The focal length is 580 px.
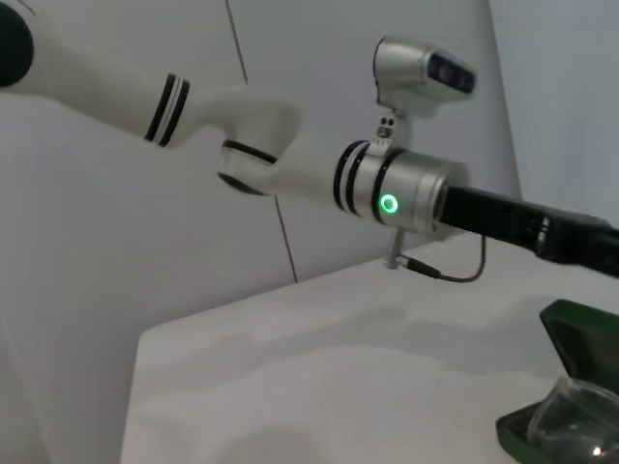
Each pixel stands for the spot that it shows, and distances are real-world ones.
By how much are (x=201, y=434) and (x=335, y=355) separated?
0.148 meters

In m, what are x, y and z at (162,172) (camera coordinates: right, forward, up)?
(-0.196, 0.754, 0.079)

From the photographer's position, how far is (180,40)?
72.1 centimetres

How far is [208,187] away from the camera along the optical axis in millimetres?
774

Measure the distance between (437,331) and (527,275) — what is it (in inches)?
6.45

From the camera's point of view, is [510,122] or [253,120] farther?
[510,122]

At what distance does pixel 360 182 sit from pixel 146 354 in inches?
15.37

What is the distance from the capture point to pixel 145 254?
0.771m

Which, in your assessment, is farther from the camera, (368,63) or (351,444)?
(368,63)

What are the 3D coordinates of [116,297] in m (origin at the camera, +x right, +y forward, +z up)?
(-0.261, 0.772, -0.083)

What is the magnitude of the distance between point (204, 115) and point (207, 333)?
34.4cm

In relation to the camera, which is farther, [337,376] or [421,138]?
[421,138]

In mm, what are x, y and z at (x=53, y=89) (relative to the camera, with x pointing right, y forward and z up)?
(-174, 393, 96)

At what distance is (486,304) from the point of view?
0.594 metres

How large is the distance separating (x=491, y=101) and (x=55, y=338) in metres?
0.683

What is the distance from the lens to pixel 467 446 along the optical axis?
37.0cm

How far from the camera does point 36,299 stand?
0.747m

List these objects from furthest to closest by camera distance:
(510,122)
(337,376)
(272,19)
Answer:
1. (510,122)
2. (272,19)
3. (337,376)

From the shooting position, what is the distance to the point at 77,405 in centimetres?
78.6

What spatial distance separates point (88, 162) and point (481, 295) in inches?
19.36

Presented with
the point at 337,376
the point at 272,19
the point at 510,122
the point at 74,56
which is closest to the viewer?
the point at 74,56

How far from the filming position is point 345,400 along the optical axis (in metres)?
0.468

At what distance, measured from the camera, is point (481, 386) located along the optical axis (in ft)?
1.437
